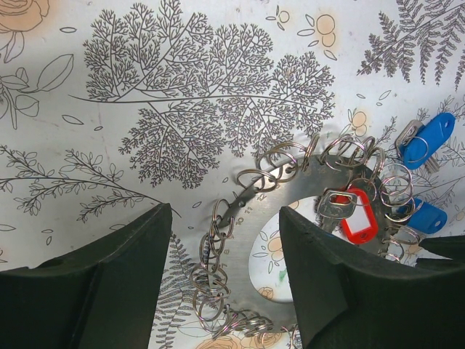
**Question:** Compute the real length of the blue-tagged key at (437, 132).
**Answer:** close to 2.0 inches

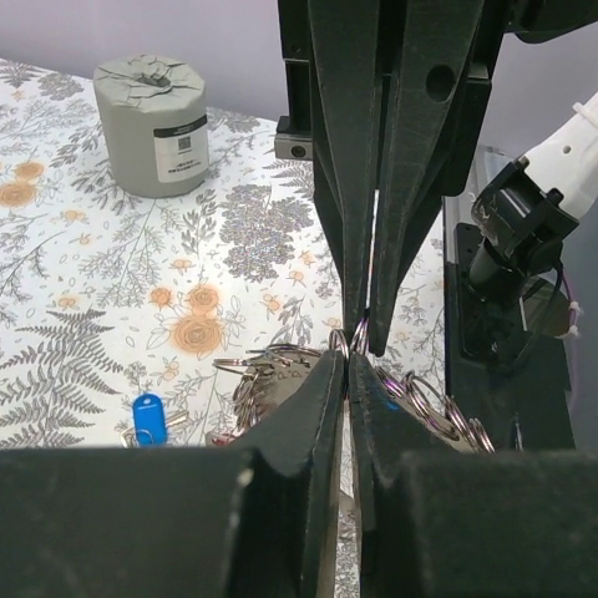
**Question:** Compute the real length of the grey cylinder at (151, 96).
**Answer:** close to 5.8 inches

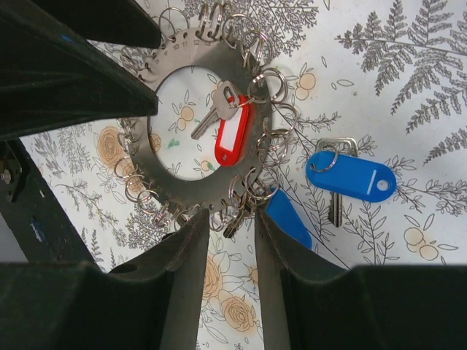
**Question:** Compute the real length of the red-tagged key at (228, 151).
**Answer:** close to 1.5 inches

